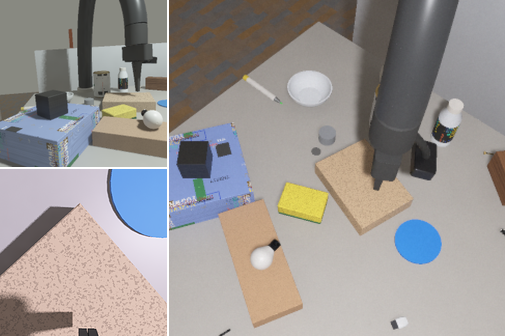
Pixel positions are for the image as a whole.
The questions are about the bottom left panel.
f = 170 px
[INFO] the coaster along-axis offset from fingertips: 5 centimeters
[INFO] sensor-to-box distance: 11 centimeters
[INFO] required lateral move for the coaster: Right
